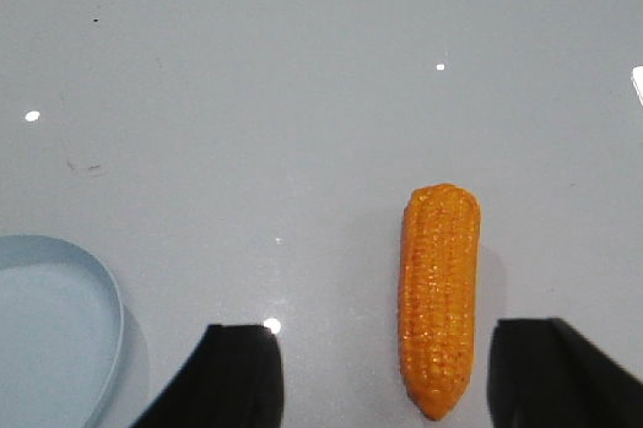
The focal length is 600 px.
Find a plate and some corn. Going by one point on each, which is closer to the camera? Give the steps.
Plate: at (50, 299), depth ≈ 38.2 cm
Corn: at (441, 228), depth ≈ 34.0 cm
Comparison: 34.0 < 38.2
Closer: corn
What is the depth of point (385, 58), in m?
0.518
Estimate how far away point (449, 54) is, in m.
0.511
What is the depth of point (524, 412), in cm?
8.9
